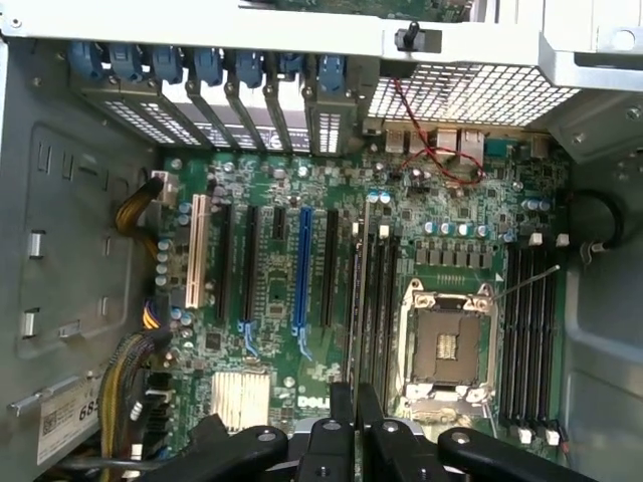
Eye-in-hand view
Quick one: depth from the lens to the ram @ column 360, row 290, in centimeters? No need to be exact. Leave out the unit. 31
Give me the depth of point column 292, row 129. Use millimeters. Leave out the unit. 256
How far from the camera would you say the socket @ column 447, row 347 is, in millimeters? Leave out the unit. 310
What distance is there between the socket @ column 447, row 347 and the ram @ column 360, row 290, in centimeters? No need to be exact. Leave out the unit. 8
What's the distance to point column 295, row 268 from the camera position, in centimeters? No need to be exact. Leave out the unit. 31
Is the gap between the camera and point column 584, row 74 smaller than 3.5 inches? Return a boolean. false
